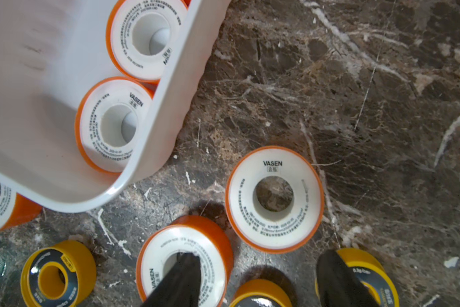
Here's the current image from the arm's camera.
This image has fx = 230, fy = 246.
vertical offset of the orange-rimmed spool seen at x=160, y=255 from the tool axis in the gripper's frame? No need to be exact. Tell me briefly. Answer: Move the gripper 7cm down.
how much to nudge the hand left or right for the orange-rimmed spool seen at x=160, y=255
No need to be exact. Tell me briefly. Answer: Best guess: 8cm to the left.
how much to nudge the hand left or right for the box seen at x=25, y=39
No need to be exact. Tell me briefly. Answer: Best guess: 19cm to the left.
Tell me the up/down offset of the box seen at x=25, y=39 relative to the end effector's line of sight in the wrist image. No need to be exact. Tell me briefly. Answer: Moving 7cm up aligns it.
